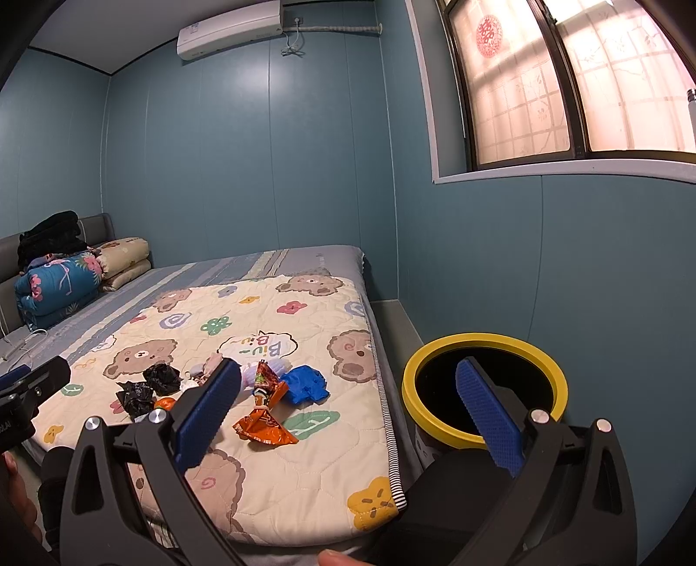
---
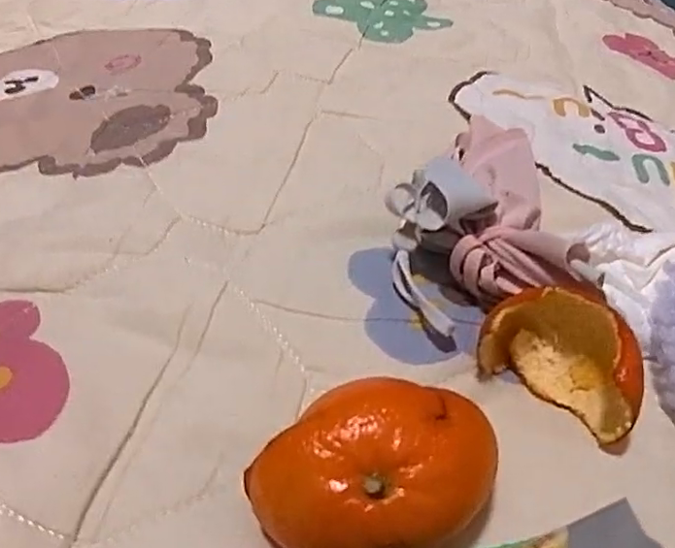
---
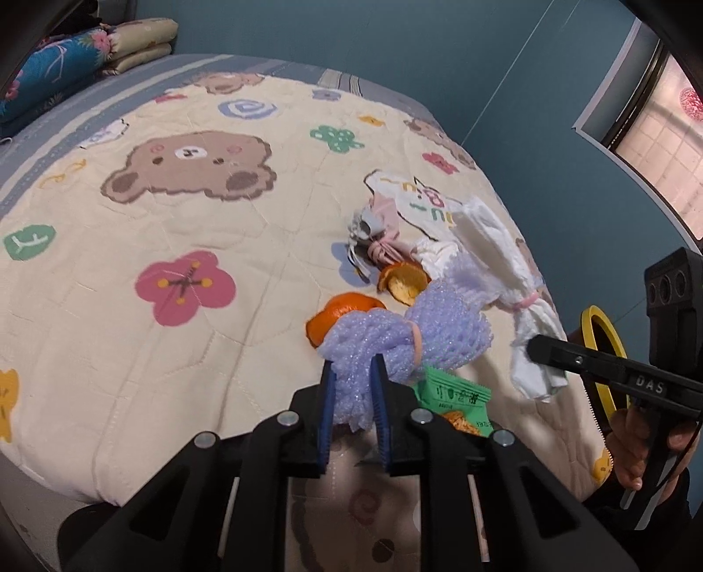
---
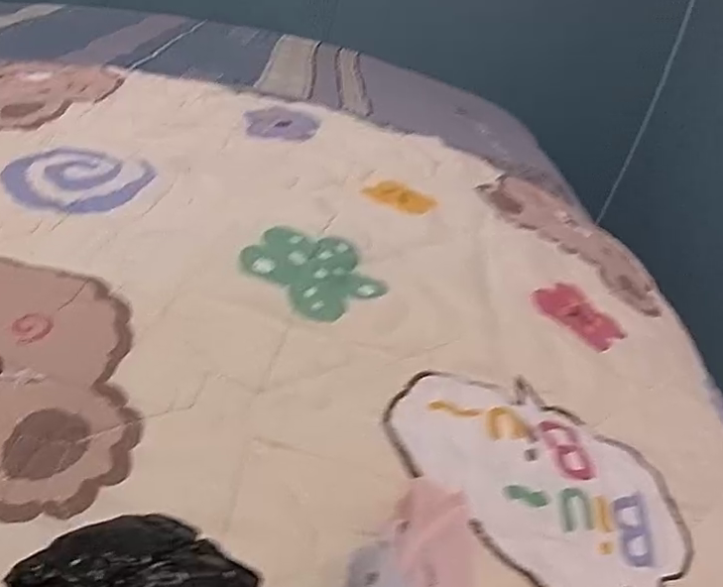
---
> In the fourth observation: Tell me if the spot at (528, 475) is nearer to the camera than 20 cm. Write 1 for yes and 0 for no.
0
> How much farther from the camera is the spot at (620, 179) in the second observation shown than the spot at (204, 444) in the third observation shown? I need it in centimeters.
21.8 cm.
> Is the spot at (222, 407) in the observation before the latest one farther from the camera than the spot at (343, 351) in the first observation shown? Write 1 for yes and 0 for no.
0
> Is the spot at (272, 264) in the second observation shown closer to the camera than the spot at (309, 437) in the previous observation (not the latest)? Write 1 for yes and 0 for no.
0
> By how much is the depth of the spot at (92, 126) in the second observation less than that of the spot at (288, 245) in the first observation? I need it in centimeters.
168.6 cm.
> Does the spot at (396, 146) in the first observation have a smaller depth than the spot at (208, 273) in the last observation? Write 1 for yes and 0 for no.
0
